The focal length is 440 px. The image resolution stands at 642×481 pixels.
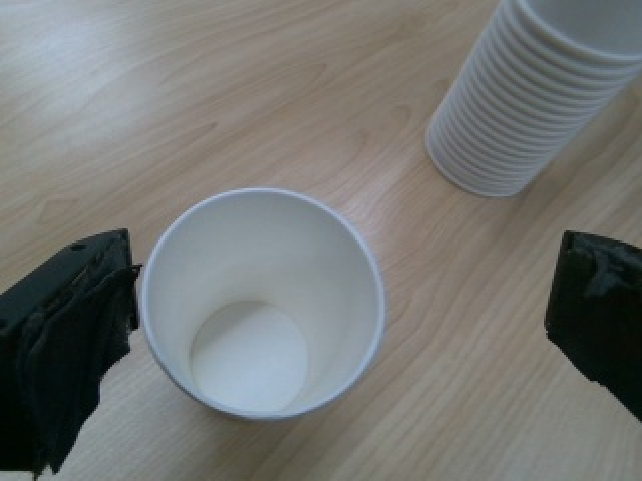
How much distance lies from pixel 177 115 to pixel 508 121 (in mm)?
186

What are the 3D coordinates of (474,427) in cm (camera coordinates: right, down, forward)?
(6.9, 8.5, 20.0)

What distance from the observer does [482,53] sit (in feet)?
0.74

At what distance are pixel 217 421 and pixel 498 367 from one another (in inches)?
5.36

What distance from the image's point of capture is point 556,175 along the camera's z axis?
296 mm

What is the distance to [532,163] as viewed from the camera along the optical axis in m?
0.25

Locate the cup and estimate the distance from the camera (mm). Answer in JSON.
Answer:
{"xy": [263, 301], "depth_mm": 210}

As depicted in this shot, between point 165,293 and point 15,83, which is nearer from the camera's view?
point 165,293

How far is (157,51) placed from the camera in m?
0.28

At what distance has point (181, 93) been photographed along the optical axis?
0.27 meters

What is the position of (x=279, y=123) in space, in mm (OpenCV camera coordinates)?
(-26, -74, 272)

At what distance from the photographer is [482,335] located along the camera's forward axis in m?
0.23

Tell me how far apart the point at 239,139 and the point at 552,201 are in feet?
0.66

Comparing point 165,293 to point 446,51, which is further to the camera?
point 446,51

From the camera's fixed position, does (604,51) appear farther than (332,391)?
Yes

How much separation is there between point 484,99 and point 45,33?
0.903 feet

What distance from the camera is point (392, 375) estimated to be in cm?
20.5

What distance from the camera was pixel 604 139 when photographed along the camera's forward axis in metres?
0.33
